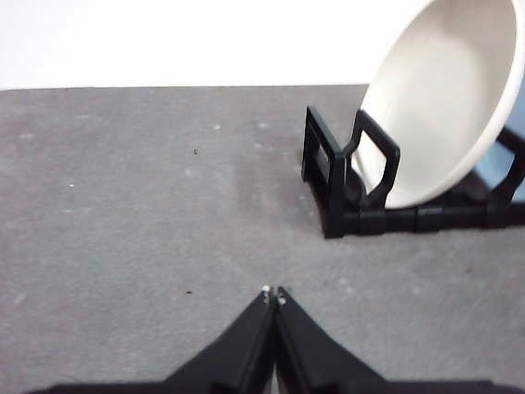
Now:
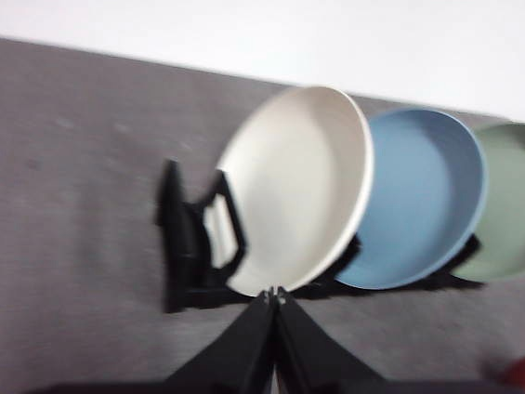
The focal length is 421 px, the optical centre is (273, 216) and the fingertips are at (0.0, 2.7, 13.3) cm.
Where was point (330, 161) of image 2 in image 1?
[475, 61]
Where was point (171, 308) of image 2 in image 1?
[329, 234]
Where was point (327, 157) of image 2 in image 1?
[472, 59]
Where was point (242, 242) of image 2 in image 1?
[390, 151]
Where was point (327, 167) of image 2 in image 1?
[475, 65]
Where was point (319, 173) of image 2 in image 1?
[466, 75]
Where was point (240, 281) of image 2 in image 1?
[397, 201]
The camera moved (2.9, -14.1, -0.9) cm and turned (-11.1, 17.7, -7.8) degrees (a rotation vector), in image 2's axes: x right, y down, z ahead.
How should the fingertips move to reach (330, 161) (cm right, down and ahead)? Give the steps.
Same point in image 1: (475, 61)
Lens distortion: small
With the camera's turn undone = (475, 61) rotated by (11.1, -17.7, 7.8) degrees = (365, 3)
Disparity in y = 3 - 161 = -158 px
Pixels from centre = 3 - 216 = -213 px
Depth = (focal length × move down - pixels from centre × move ahead) / disparity = (421 × (-14.1) - (-213) × (-0.9)) / (-158) = (-5936.1 - 191.7) / (-158) = -6127.8 / (-158) = 38.8 cm
Right of the camera = (x - centre x) × depth / focal length = (330 - 273) × 38.8 / 421 = 5.3 cm
Down from the camera = (y - centre y) × depth / focal length = (161 - 216) × 38.8 / 421 = -5.1 cm
From the fingertips = (right, down, depth) - fingertips = (5.3, -5.1, 38.8) - (0.0, 2.7, 13.3) = (5.3, -7.8, 25.5) cm
Between the fingers? no
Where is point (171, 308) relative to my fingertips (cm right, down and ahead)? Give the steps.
Same point in image 1: (329, 234)
Lens distortion: small
With the camera's turn undone = (329, 234) rotated by (11.1, -17.7, 7.8) degrees = (200, 150)
Disparity in y = 150 - 308 = -158 px
Pixels from centre = 150 - 216 = -66 px
Depth = (focal length × move down - pixels from centre × move ahead) / disparity = (421 × (-14.1) - (-66) × (-0.9)) / (-158) = (-5936.1 - 59.4) / (-158) = -5995.5 / (-158) = 37.9 cm
Right of the camera = (x - centre x) × depth / focal length = (171 - 273) × 37.9 / 421 = -9.2 cm
Down from the camera = (y - centre y) × depth / focal length = (308 - 216) × 37.9 / 421 = 8.3 cm
From the fingertips = (right, down, depth) - fingertips = (-9.2, 8.3, 37.9) - (0.0, 2.7, 13.3) = (-9.2, 5.6, 24.6) cm
Between the fingers? no
